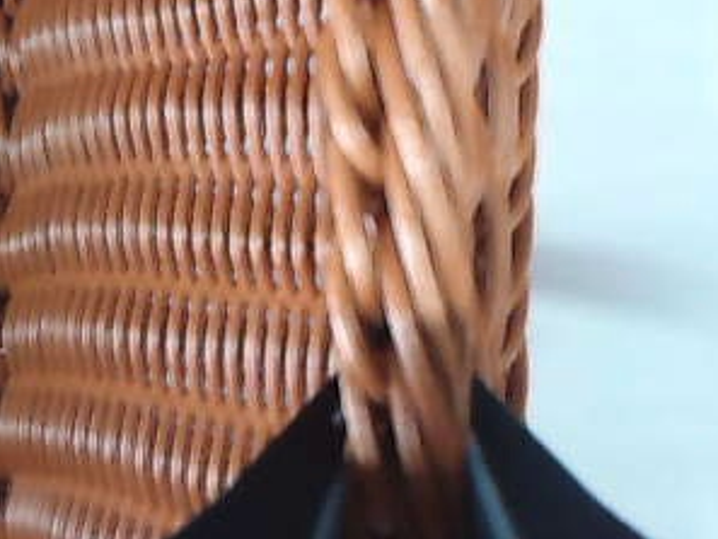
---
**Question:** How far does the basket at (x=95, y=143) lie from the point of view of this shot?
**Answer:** 24 centimetres.

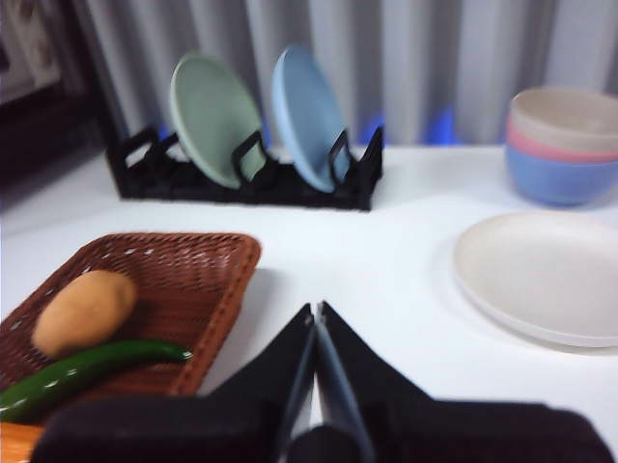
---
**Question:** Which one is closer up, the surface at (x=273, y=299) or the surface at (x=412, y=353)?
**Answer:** The surface at (x=412, y=353).

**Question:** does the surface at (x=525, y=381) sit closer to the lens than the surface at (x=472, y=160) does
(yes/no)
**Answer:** Yes.

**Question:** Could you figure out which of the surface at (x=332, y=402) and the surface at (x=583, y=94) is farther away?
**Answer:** The surface at (x=583, y=94).

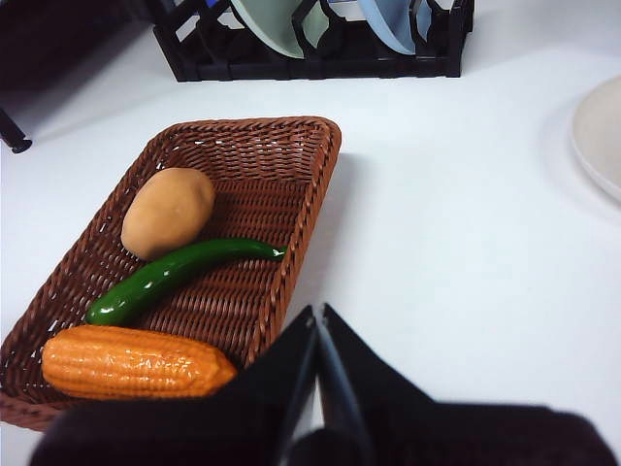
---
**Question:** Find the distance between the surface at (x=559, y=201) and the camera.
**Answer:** 36 centimetres.

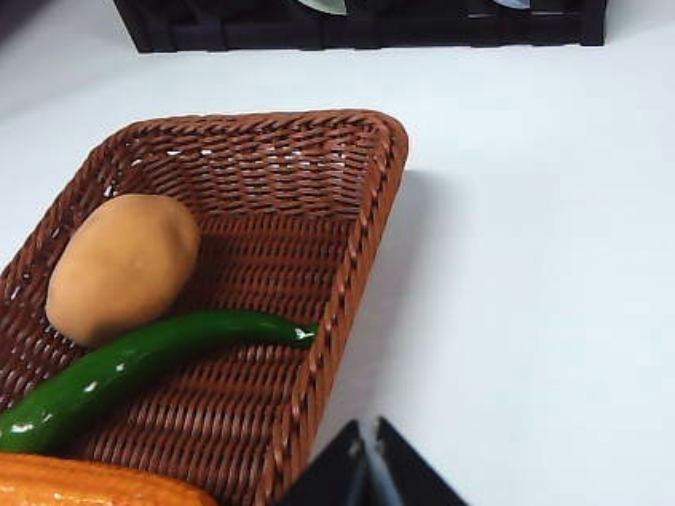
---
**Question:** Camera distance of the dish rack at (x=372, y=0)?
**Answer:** 59 centimetres.

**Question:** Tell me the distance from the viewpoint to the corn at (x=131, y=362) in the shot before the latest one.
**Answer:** 28 centimetres.

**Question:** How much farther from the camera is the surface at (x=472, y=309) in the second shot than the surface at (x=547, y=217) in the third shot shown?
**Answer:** 7 centimetres.

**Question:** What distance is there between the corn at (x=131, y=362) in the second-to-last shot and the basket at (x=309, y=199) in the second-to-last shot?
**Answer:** 16 centimetres.

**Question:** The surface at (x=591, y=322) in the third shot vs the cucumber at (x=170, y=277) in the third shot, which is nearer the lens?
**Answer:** The surface at (x=591, y=322) in the third shot.

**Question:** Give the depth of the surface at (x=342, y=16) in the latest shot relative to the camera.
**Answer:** 59 centimetres.

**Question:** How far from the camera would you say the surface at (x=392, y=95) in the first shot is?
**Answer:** 11 centimetres.

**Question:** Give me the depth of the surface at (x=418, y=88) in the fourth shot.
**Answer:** 54 centimetres.

